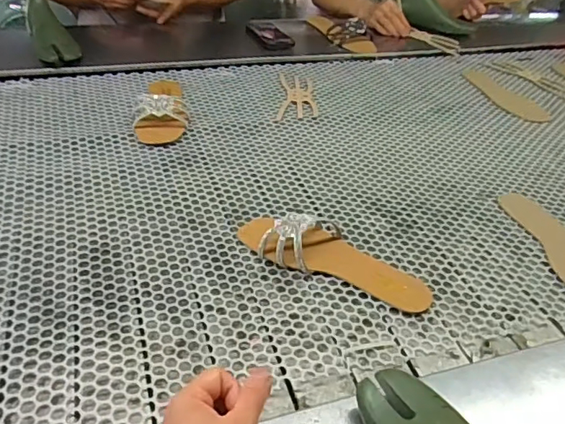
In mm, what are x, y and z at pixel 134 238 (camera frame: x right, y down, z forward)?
(-192, 34, 668)

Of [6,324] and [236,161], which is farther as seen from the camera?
[236,161]

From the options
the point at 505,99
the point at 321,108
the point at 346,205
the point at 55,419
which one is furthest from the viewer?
the point at 505,99

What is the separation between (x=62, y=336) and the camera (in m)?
0.532

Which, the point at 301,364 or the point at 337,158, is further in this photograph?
the point at 337,158

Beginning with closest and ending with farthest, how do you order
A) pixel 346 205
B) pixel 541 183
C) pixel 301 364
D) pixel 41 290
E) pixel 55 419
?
pixel 55 419, pixel 301 364, pixel 41 290, pixel 346 205, pixel 541 183

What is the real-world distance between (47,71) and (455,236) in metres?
0.840

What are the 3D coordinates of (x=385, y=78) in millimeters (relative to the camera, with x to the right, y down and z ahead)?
(231, -297, 1149)

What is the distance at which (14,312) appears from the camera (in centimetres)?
55.4

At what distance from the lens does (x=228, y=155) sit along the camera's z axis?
0.843 m

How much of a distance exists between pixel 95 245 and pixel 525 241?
58.3cm

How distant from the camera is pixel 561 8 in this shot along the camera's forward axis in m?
2.238

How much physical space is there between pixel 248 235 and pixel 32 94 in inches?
22.14

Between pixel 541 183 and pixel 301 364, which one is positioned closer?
pixel 301 364

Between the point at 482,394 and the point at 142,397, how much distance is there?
0.319 m

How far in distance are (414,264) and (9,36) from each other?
1.567 metres

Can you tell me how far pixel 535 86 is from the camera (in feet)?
3.855

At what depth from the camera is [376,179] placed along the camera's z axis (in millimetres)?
821

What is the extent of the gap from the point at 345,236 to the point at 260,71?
555mm

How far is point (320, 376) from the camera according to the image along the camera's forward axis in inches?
20.18

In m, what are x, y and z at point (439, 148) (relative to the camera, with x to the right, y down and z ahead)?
(0.283, -0.115, 0.927)

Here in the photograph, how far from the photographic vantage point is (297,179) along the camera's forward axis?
79.8 cm

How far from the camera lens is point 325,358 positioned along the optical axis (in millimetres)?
529
